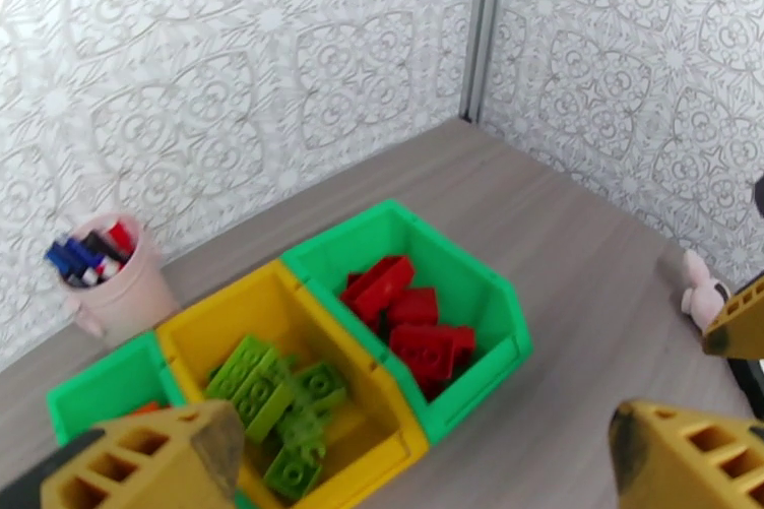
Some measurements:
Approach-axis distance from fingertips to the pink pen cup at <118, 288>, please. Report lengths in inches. 5.8 in
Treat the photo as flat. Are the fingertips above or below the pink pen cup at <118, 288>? Below
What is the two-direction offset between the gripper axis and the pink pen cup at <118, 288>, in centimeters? Left 22.5 cm, down 7.2 cm
